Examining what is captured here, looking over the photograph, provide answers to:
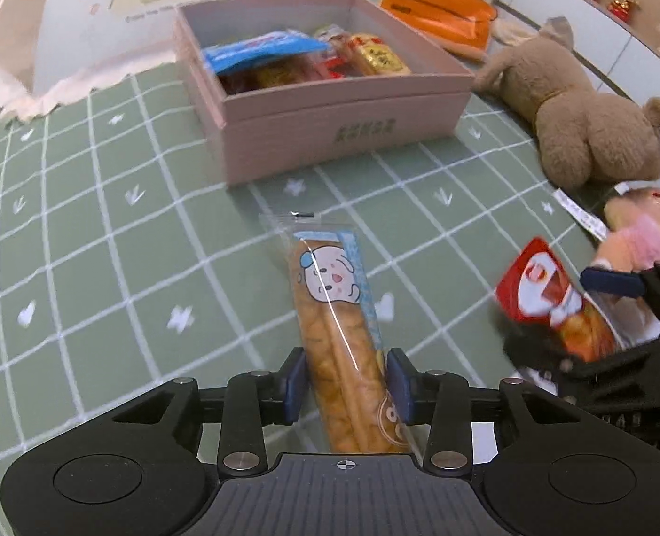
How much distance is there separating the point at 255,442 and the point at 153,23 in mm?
411

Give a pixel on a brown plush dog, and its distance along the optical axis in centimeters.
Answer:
(584, 123), 24.5 centimeters

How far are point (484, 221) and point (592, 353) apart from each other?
12.5 centimetres

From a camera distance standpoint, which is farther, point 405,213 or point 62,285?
point 405,213

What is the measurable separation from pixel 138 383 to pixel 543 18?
4.405 ft

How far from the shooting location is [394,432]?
0.126 meters

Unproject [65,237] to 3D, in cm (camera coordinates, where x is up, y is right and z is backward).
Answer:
(2.1, -17.7, -18.5)

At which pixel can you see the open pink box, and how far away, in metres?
[344, 119], 0.215 metres

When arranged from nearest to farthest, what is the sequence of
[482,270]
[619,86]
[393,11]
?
[482,270] → [393,11] → [619,86]

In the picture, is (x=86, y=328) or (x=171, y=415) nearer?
(x=171, y=415)

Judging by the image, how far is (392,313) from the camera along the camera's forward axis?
0.194 m

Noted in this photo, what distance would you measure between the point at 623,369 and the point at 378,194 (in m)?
0.190

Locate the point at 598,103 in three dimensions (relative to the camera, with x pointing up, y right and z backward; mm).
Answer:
(156, 247, -229)

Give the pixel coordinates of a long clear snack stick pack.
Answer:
[339,311]

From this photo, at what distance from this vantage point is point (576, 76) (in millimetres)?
264

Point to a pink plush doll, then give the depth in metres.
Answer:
[645,231], 0.211 metres

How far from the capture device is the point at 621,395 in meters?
0.116

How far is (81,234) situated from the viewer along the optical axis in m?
0.189

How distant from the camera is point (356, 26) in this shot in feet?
1.084

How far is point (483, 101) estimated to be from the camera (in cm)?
34.9

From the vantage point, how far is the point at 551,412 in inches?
2.82
